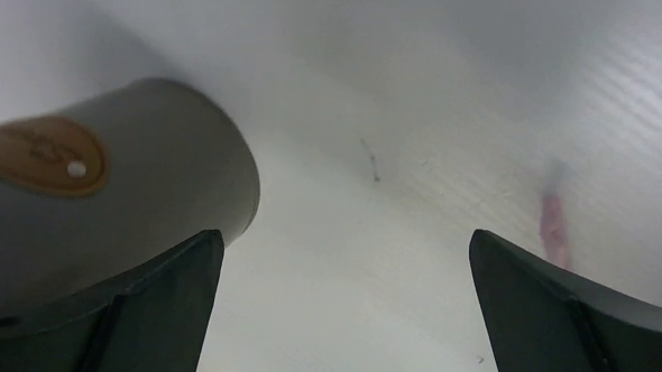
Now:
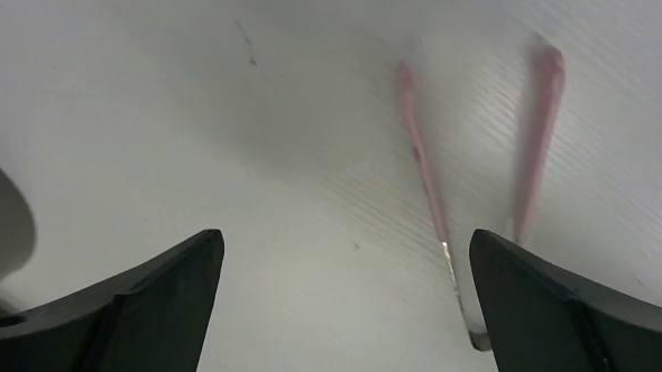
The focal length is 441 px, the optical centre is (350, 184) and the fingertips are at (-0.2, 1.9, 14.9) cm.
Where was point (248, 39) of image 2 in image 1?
[372, 156]
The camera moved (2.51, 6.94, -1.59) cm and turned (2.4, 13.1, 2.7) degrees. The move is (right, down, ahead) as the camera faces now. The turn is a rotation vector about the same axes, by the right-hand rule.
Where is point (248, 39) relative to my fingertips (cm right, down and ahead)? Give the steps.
Match in image 1: (372, 156)
Lens distortion: small
Without the rotation = (372, 156) rotated by (-2.4, -13.1, -2.7) degrees = (269, 176)
Parallax in y = 176 - 39 = 137 px
Pixels from centre = 176 - 184 = -8 px
Depth = (focal length * move down - pixels from centre * move ahead) / parallax = (441 * 6.94 - (-8) * (-1.59)) / 137 = (3060.54 - 12.72) / 137 = 3047.82 / 137 = 22.2 cm
Right of the camera = (x - centre x) * depth / focal length = (248 - 350) * 22.2 / 441 = -5.1 cm
Down from the camera = (y - centre y) * depth / focal length = (39 - 184) * 22.2 / 441 = -7.3 cm
From the fingertips = (right, down, depth) - fingertips = (-5.1, -7.3, 22.2) - (-0.2, 1.9, 14.9) = (-4.9, -9.2, 7.3) cm
Is that point where the fingertips would close? no
